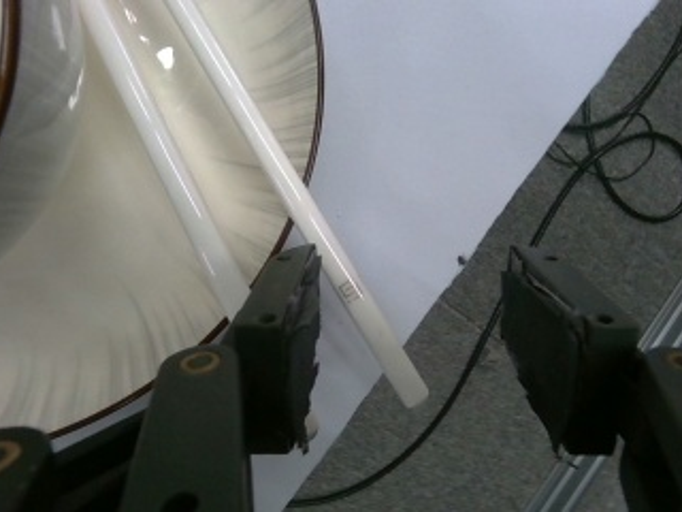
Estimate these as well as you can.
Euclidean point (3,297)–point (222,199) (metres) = 0.064
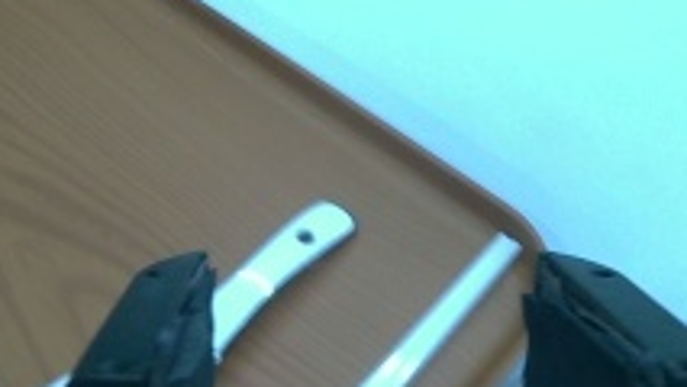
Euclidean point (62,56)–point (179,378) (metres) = 0.273
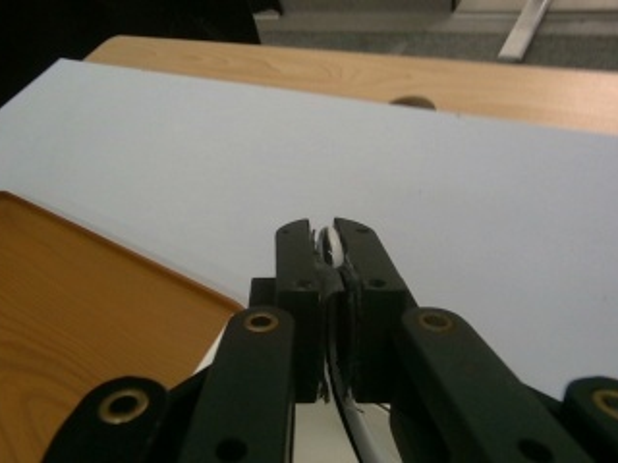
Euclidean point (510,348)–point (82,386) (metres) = 0.268
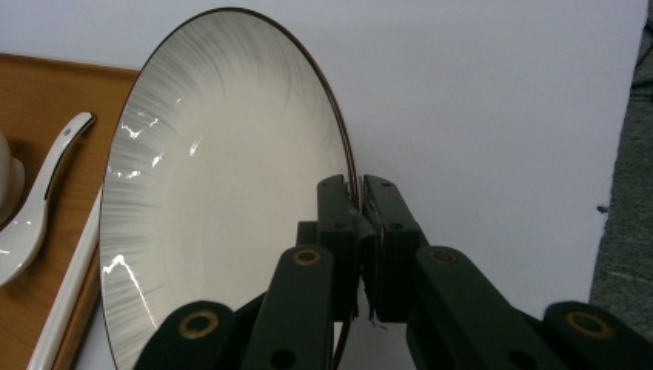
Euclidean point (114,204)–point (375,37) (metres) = 0.173
